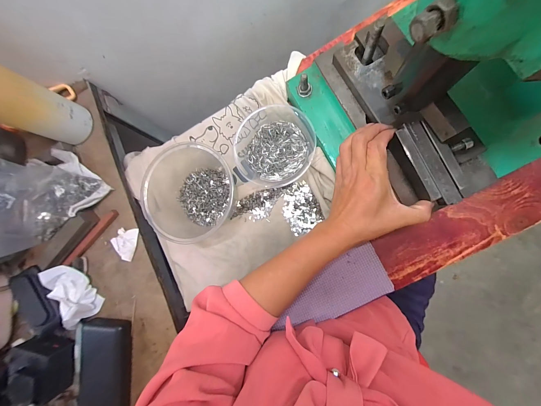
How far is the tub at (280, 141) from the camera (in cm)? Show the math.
Edges: (275, 104), (275, 188)
Actual size ≈ 13.1 cm
Size in pixels = 188 − 104 = 84 px
Focal length ≈ 230 px
Distance from the camera = focal length × actual size / size in pixels = 230 × 13.1 / 84 = 35.9 cm
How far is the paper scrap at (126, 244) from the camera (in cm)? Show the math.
Edges: (123, 228), (123, 260)
Actual size ≈ 5.4 cm
Size in pixels = 260 − 228 = 32 px
Distance from the camera = focal length × actual size / size in pixels = 230 × 5.4 / 32 = 38.8 cm
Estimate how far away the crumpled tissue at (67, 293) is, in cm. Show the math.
Edges: (43, 270), (75, 329)
Actual size ≈ 10.6 cm
Size in pixels = √((75 − 43)² + (329 − 270)²) = 67 px
Distance from the camera = focal length × actual size / size in pixels = 230 × 10.6 / 67 = 36.4 cm
